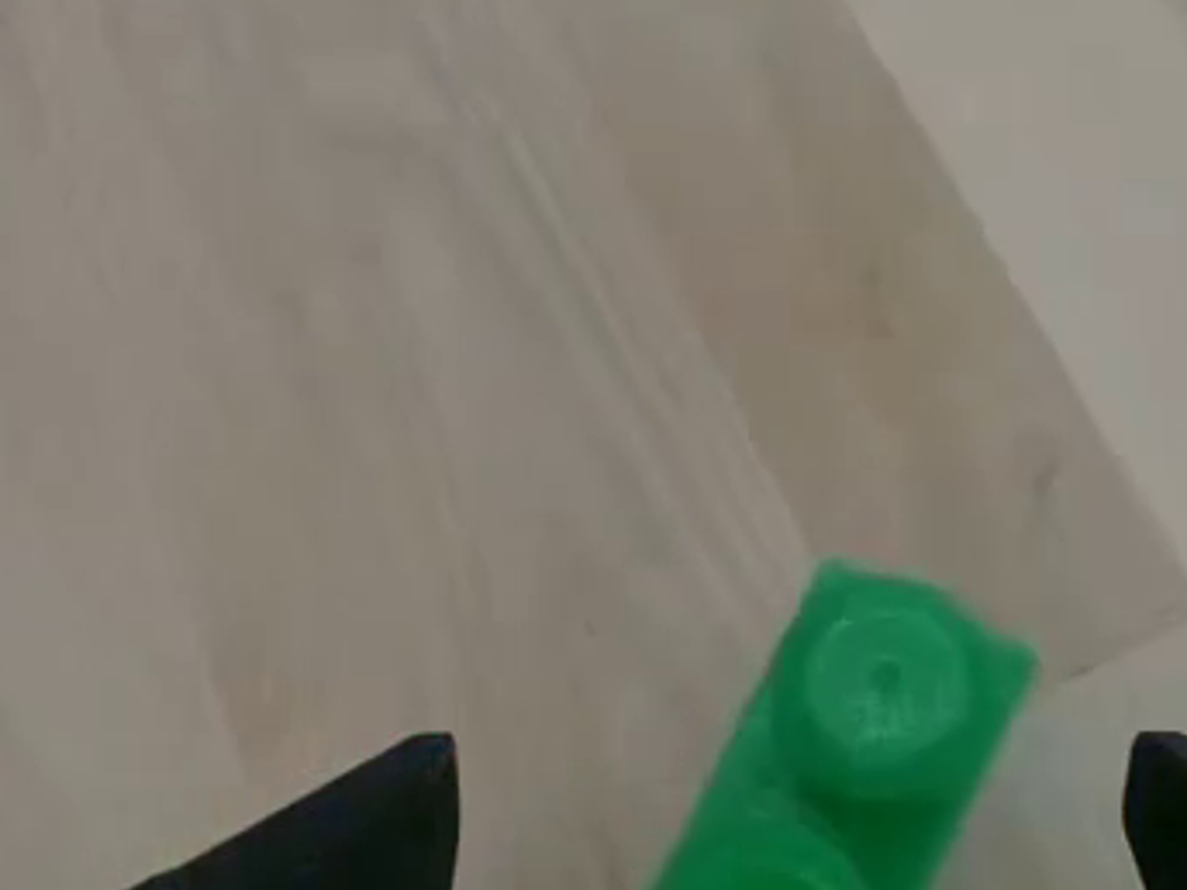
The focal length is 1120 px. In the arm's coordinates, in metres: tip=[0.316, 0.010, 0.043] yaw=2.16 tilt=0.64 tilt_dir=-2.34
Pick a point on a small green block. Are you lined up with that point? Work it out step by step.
Small green block: pixel (826, 819)
Going straight down, the gripper lands at: (803, 792)
Error right in the image ~ 0.002 m
Error up in the image ~ -0.002 m
Image right, in the arm's axes = (cos(yaw), sin(yaw)) = (cos(2.16), sin(2.16)) = (-0.556, 0.831)
Image up, in the arm's axes = (-sin(yaw), cos(yaw)) = (-0.831, -0.556)
Move = error right * image right + error up * image up = 0.002 * (-0.556, 0.831) + (-0.002) * (-0.831, -0.556) = (0.001, 0.003) m
New position = tip + move = (0.316, 0.010) + (0.001, 0.003) = (0.317, 0.013) m
Distance to move = sqrt(0.001**2 + 0.003**2) = 0.003 m
Lined up (within 0.02 m)? 0.003 < 0.02, so yes
